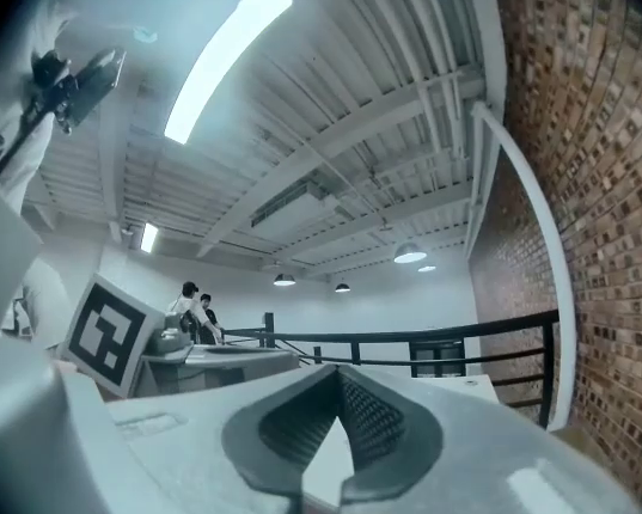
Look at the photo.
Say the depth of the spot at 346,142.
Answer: 63.3 in
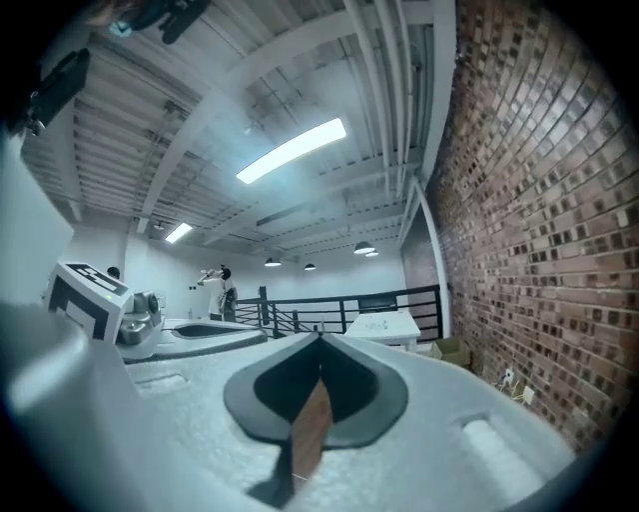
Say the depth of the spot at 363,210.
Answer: 155.2 in
